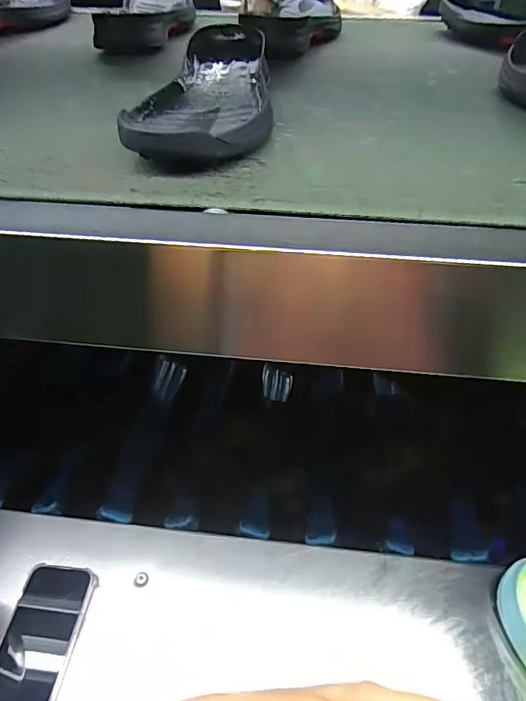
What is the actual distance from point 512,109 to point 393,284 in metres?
0.21

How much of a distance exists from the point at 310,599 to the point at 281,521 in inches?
5.87

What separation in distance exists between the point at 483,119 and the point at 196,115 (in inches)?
10.95

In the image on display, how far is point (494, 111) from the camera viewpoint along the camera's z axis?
1.596 feet

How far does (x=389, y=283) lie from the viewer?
1.886 ft

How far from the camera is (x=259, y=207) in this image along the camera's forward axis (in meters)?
0.34

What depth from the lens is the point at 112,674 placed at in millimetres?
496

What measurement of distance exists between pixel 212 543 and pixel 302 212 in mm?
432

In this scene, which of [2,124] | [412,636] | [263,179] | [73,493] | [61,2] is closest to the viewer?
[263,179]

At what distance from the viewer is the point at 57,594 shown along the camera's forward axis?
20.97 inches

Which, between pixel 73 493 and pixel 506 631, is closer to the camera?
pixel 506 631

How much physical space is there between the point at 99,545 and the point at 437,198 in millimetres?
530

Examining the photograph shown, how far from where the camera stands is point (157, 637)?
527mm

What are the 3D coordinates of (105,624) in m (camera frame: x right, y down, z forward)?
(-0.171, 0.298, 0.519)

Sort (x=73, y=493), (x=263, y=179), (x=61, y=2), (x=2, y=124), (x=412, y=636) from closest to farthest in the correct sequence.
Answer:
(x=263, y=179) < (x=2, y=124) < (x=412, y=636) < (x=73, y=493) < (x=61, y=2)

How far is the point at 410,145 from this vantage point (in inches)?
16.32

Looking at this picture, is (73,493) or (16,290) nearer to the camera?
(16,290)

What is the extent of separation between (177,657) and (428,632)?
0.28 metres

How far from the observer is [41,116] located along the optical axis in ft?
1.57

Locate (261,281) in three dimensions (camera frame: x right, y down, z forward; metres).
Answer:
(-0.002, -0.084, 0.579)

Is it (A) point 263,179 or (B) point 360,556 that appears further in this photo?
(B) point 360,556

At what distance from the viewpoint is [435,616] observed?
533mm

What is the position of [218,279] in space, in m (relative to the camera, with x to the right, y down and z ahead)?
(-0.053, -0.084, 0.566)
